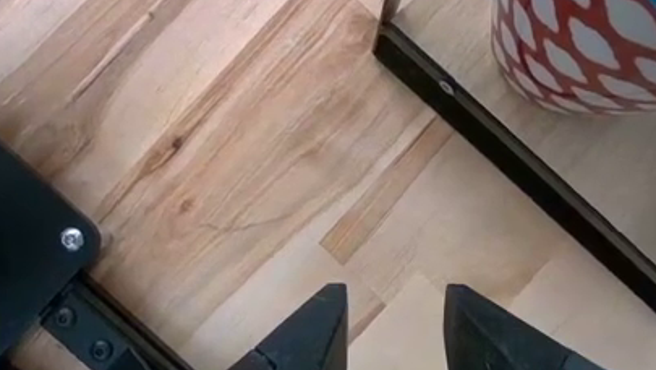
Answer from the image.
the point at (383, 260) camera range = 247 mm
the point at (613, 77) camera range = 135 mm
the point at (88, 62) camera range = 252 mm
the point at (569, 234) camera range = 246 mm
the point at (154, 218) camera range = 249 mm
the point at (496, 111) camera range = 206 mm
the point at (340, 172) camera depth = 249 mm
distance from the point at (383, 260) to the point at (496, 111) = 87 mm
